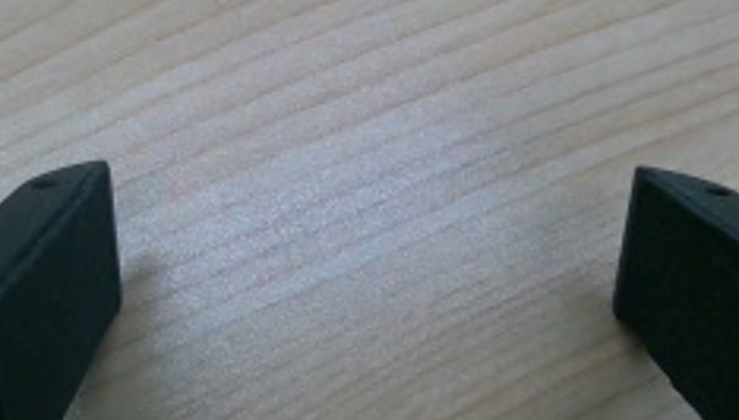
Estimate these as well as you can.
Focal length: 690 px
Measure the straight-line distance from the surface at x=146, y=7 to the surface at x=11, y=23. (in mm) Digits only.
26

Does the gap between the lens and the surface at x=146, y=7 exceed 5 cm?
Yes.

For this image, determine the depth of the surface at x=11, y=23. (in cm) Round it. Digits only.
12

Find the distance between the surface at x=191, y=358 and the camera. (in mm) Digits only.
100

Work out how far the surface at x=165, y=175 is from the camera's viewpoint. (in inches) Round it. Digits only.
4

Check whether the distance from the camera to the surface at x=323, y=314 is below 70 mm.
No.

